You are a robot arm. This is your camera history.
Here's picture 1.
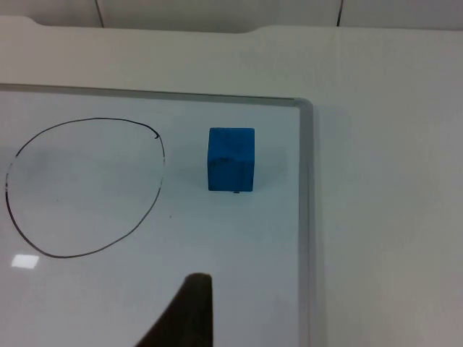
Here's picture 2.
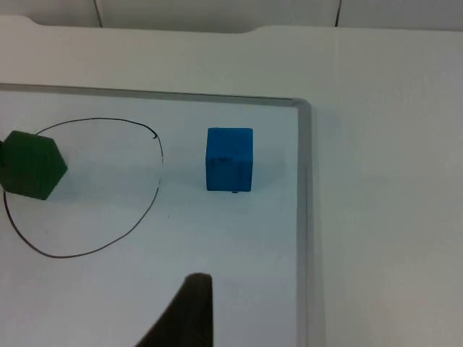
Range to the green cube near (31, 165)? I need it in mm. 451 mm.
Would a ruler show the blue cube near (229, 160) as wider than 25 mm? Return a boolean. True
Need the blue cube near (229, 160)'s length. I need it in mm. 69 mm.
